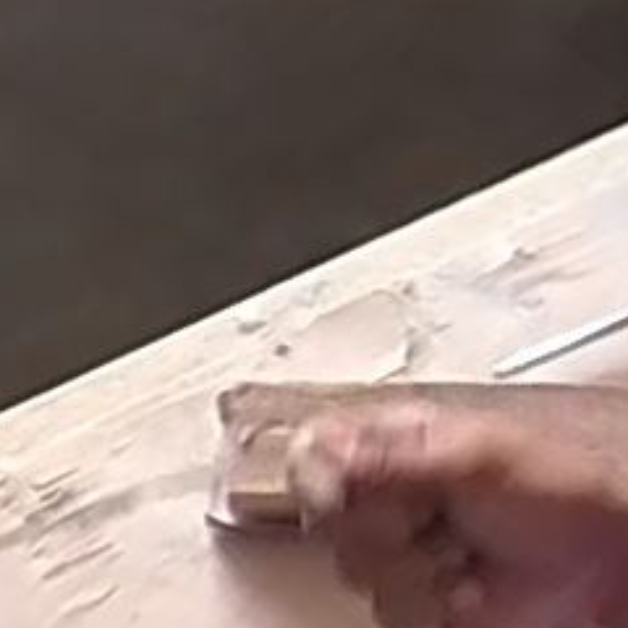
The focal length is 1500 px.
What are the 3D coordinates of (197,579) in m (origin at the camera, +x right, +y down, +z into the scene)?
(-0.051, 0.117, 0.658)

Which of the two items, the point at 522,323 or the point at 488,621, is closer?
the point at 488,621

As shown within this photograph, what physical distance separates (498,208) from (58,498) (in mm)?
265

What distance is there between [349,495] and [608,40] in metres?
1.178

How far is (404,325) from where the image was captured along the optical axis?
2.384 ft

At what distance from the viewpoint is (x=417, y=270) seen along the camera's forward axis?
2.441ft

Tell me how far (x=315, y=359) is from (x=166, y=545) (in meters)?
0.116

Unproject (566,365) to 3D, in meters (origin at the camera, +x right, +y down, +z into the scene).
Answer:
(0.120, 0.024, 0.714)

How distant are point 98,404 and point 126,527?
72mm

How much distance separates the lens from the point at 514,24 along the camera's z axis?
161.4 centimetres

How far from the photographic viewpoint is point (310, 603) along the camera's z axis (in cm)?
65.4

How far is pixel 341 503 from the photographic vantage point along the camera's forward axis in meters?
0.523

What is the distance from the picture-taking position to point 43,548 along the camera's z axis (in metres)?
0.670

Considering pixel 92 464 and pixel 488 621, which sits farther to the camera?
pixel 92 464

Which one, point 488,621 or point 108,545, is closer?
point 488,621

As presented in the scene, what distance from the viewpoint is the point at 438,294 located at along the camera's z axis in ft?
2.407

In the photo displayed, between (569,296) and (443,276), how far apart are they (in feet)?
0.203

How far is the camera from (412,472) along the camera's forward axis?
0.519m

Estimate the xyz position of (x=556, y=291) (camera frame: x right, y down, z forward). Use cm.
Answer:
(11.8, -1.1, 73.4)

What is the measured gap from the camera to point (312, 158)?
175.0cm

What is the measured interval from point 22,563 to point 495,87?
44.15 inches
